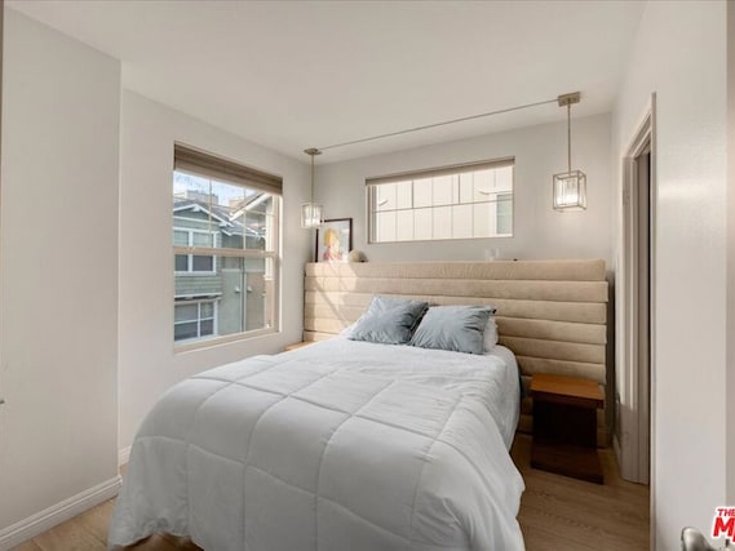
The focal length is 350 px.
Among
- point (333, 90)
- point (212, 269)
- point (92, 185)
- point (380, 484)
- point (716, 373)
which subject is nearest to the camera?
point (716, 373)

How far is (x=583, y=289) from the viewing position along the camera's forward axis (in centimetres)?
273

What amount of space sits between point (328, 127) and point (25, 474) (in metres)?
3.09

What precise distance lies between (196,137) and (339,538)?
120 inches

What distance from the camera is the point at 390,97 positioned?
8.59ft

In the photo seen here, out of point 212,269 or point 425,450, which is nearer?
point 425,450

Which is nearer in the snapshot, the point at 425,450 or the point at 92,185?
the point at 425,450

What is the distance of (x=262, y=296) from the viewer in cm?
380

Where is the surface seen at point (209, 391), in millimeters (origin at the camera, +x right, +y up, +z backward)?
(-758, -557, -1663)

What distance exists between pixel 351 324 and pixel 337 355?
135cm

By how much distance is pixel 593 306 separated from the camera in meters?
2.70

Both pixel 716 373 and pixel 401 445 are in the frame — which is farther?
pixel 401 445

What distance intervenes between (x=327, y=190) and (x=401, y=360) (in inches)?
100

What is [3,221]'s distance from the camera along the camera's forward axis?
168 cm

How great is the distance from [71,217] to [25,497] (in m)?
1.47

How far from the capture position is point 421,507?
3.54ft

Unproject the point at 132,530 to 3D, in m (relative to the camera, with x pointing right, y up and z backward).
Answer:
(-1.06, -1.16, -1.56)

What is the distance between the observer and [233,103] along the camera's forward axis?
2698 mm

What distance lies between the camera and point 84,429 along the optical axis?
1999mm

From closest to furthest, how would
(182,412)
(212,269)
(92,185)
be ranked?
(182,412), (92,185), (212,269)

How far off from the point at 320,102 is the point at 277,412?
228 centimetres

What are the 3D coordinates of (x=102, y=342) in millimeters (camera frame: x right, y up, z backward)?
(-1609, -407, -2092)

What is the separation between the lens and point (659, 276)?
4.73ft
